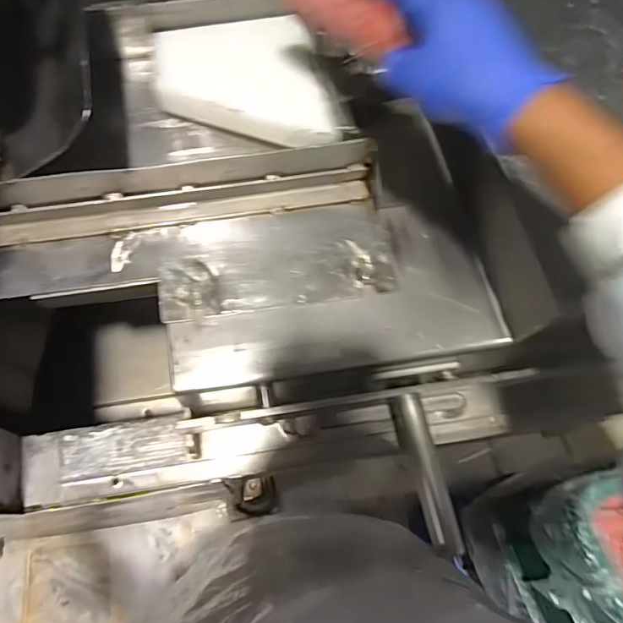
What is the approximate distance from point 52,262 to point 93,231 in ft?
0.16

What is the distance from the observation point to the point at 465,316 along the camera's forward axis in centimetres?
47.6

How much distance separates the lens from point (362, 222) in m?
0.51

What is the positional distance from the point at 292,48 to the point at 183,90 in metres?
0.13

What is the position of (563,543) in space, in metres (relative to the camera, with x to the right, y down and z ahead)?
(0.303, 0.282, 0.685)

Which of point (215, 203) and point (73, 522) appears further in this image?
point (73, 522)

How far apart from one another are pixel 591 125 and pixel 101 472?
495 millimetres

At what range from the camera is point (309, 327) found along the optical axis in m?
0.47

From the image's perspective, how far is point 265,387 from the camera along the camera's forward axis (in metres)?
0.45

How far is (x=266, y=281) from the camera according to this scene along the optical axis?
0.49 m

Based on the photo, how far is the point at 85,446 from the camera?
1.652 feet

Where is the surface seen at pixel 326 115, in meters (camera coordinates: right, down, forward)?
(0.012, -0.195, 0.487)

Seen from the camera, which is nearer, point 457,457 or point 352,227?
point 352,227

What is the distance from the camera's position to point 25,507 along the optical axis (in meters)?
0.48

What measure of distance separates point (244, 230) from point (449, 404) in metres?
0.28

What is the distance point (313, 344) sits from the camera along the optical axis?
46.5 cm

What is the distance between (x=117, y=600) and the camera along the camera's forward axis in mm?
1181

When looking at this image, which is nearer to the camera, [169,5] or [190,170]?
[190,170]

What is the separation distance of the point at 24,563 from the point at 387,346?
116.5 cm

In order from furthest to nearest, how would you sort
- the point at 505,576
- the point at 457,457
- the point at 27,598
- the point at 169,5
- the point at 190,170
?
the point at 457,457, the point at 27,598, the point at 505,576, the point at 169,5, the point at 190,170

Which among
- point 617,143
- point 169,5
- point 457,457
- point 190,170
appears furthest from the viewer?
point 457,457

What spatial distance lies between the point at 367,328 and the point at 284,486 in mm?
981

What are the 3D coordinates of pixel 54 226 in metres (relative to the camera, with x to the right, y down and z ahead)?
(-0.256, -0.085, 0.465)
